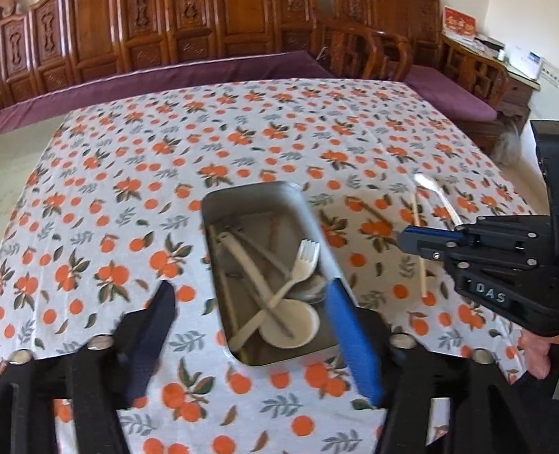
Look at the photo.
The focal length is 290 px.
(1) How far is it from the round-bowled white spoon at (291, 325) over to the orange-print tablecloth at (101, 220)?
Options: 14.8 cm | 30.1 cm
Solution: 30.1 cm
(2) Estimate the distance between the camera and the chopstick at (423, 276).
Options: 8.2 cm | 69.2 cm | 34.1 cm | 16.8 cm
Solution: 34.1 cm
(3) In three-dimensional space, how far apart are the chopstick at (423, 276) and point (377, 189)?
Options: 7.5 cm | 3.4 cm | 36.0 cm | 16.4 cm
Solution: 16.4 cm
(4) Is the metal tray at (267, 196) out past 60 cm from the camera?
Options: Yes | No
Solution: No
